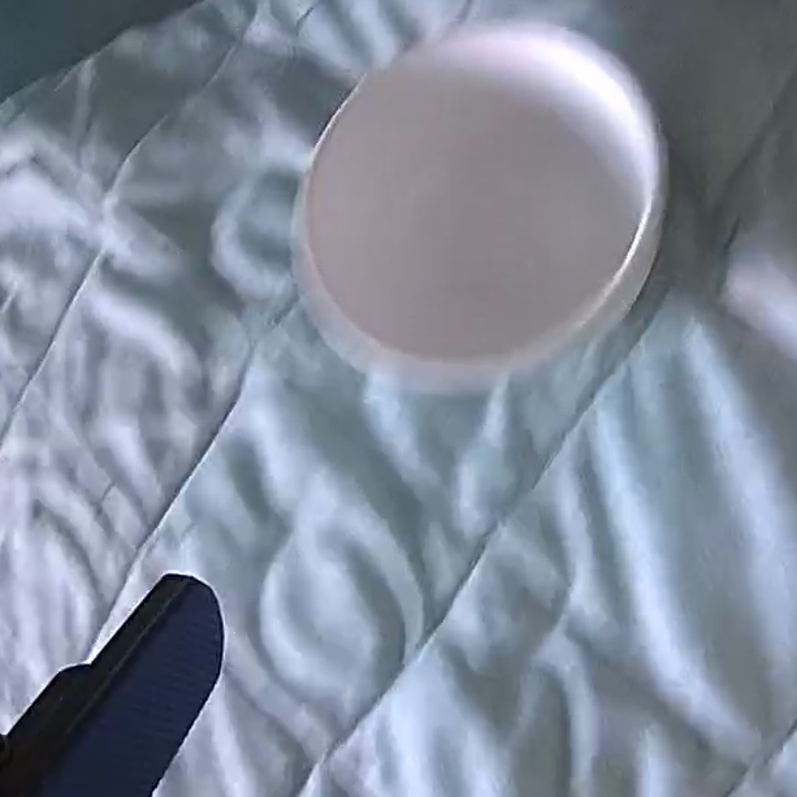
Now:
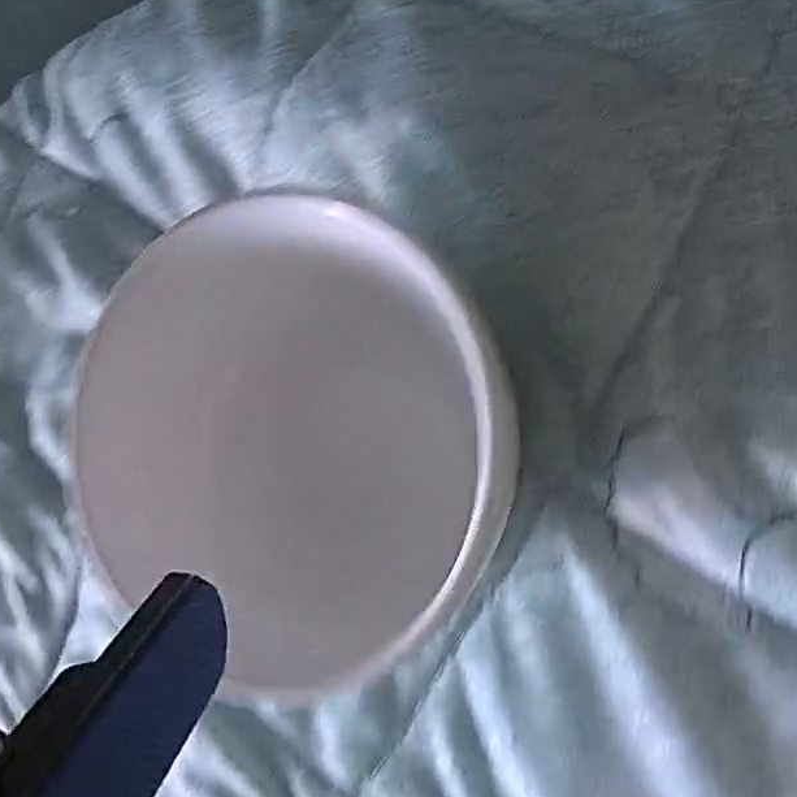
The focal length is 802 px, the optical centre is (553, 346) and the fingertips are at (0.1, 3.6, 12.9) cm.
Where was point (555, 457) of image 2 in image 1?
[682, 246]
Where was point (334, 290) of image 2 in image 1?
[541, 98]
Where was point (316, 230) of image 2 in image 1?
[533, 54]
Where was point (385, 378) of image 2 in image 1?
[572, 163]
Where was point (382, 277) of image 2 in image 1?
[582, 90]
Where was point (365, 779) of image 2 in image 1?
[497, 524]
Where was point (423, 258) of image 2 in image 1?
[615, 71]
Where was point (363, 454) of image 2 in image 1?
[539, 231]
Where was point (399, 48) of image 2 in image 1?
out of view
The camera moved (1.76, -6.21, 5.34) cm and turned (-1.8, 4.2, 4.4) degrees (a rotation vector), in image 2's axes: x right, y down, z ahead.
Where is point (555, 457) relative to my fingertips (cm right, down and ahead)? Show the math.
In image 1: (682, 246)
Lens distortion: small
Without the rotation = (682, 246) rotated by (1.8, -4.2, -4.4) degrees = (614, 214)
Disparity in y = 214 - 457 = -243 px
Pixels from centre = 214 - 346 = -132 px
Depth = (focal length * move down - pixels from centre * move ahead) / disparity = (802 * (-6.21) - (-132) * 5.34) / (-243) = (-4980.42 - (-704.88)) / (-243) = -4275.54 / (-243) = 17.6 cm
Right of the camera = (x - centre x) * depth / focal length = (555 - 553) * 17.6 / 802 = 0.0 cm
Down from the camera = (y - centre y) * depth / focal length = (457 - 346) * 17.6 / 802 = 2.4 cm
From the fingertips = (right, down, depth) - fingertips = (0.0, 2.4, 17.6) - (0.1, 3.6, 12.9) = (-0.1, -1.2, 4.7) cm
Between the fingers? no
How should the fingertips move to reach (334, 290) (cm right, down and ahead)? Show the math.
In image 1: (541, 98)
Lens distortion: small
Without the rotation = (541, 98) rotated by (1.8, -4.2, -4.4) degrees = (461, 73)
Disparity in y = 73 - 290 = -217 px
Pixels from centre = 73 - 346 = -273 px
Depth = (focal length * move down - pixels from centre * move ahead) / disparity = (802 * (-6.21) - (-273) * 5.34) / (-217) = (-4980.42 - (-1457.82)) / (-217) = -3522.6 / (-217) = 16.2 cm
Right of the camera = (x - centre x) * depth / focal length = (334 - 553) * 16.2 / 802 = -4.4 cm
Down from the camera = (y - centre y) * depth / focal length = (290 - 346) * 16.2 / 802 = -1.1 cm
From the fingertips = (right, down, depth) - fingertips = (-4.4, -1.1, 16.2) - (0.1, 3.6, 12.9) = (-4.5, -4.7, 3.3) cm
Between the fingers? no
